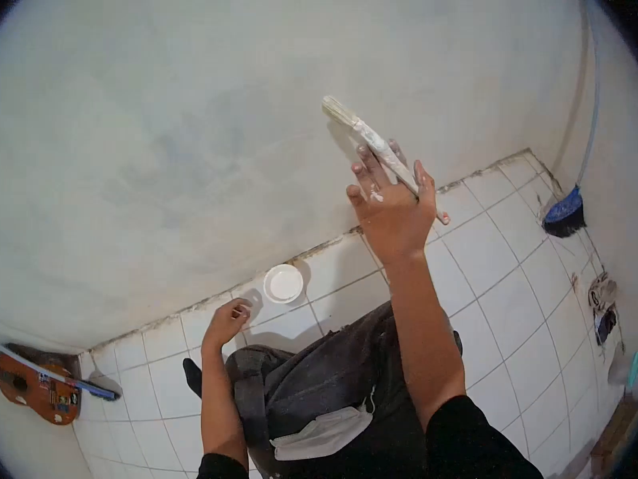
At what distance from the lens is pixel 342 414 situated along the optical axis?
14.42 inches

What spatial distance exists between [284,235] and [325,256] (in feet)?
0.50

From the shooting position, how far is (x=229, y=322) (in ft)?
1.57

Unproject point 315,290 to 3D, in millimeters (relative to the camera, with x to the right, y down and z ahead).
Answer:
(-8, 132, 626)

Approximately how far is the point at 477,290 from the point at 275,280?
20.69 inches

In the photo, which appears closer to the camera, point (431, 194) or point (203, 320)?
point (431, 194)

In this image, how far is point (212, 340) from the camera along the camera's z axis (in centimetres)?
43.5

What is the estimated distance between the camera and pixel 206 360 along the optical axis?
40.8 cm

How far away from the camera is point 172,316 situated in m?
0.66

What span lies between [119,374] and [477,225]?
1.32m

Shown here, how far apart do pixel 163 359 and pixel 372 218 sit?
2.457 ft

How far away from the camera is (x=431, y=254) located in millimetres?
624

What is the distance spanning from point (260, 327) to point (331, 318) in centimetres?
19.0

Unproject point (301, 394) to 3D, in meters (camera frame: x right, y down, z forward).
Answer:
(-0.026, 0.267, 0.361)

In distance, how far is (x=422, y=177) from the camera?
10.05 inches

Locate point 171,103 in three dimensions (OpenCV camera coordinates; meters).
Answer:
(-0.203, -0.191, 0.258)

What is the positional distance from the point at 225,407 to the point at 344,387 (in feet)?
0.72

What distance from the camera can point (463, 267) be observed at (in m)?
0.58

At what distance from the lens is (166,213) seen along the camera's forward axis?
1.086 feet
